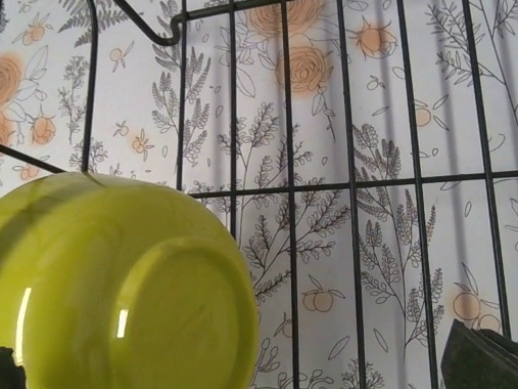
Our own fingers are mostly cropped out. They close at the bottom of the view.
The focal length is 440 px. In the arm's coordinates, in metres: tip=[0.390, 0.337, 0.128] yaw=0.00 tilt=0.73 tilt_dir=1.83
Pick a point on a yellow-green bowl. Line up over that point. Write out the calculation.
Yellow-green bowl: pixel (93, 276)
Where the gripper would land: (292, 348)
Offset right in the picture ≈ -0.035 m
Offset up in the picture ≈ 0.022 m
Picture right, in the arm's axes = (cos(yaw), sin(yaw)) = (cos(0.00), sin(0.00)) = (1.000, 0.000)
Picture up, in the arm's axes = (-sin(yaw), cos(yaw)) = (0.000, 1.000)
Move = offset right × picture right + offset up × picture up = -0.035 × (1.000, 0.000) + 0.022 × (0.000, 1.000) = (-0.035, 0.022) m
New position = tip + move = (0.390, 0.337) + (-0.035, 0.022) = (0.355, 0.359) m
Length of the move = √((-0.035)² + 0.022²) = 0.041 m
Lined up already (within 0.02 m)? 0.041 ≥ 0.02, so no
